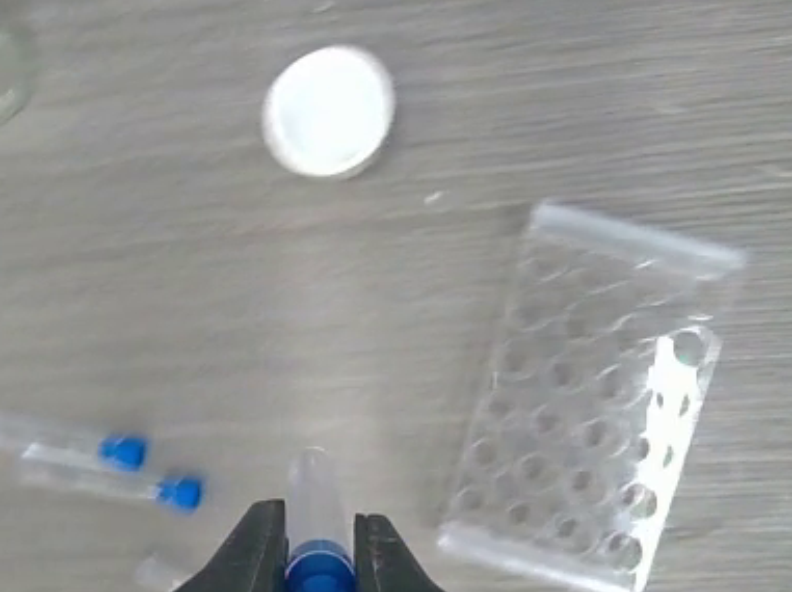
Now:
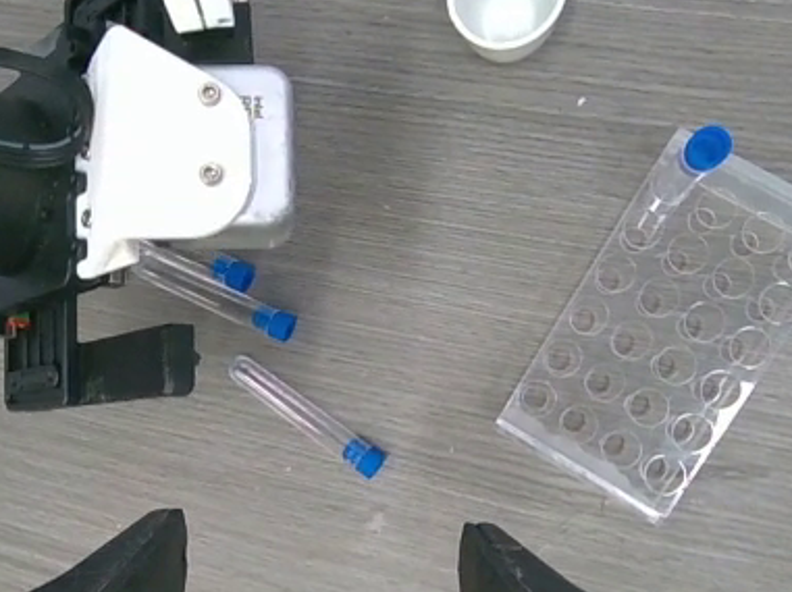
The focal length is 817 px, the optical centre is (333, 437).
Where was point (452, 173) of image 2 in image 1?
[323, 298]
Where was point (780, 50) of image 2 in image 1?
[613, 107]
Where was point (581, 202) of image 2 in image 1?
[461, 297]
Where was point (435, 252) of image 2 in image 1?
[327, 381]
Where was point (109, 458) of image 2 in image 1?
out of view
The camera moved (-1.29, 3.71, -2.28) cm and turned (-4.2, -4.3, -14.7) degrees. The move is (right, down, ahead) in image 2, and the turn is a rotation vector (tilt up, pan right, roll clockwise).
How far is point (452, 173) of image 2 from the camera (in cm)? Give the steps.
Same point in image 1: (323, 298)
Lens distortion: small
Corrected for the turn = (323, 298) rotated by (4.2, 4.3, 14.7) degrees = (428, 245)
Disparity in y = 245 - 173 = 72 px
Pixels from centre = 245 - 437 = -192 px
Depth = (focal length * move down - pixels from centre * move ahead) / disparity = (817 * 3.71 - (-192) * (-2.28)) / 72 = (3031.07 - 437.76) / 72 = 2593.31 / 72 = 36.0 cm
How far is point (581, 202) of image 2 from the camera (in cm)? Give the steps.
Same point in image 1: (461, 297)
Lens distortion: small
Corrected for the turn = (461, 297) rotated by (4.2, 4.3, 14.7) degrees = (567, 279)
Disparity in y = 279 - 202 = 77 px
Pixels from centre = 279 - 437 = -158 px
Depth = (focal length * move down - pixels from centre * move ahead) / disparity = (817 * 3.71 - (-158) * (-2.28)) / 77 = (3031.07 - 360.24) / 77 = 2670.83 / 77 = 34.7 cm
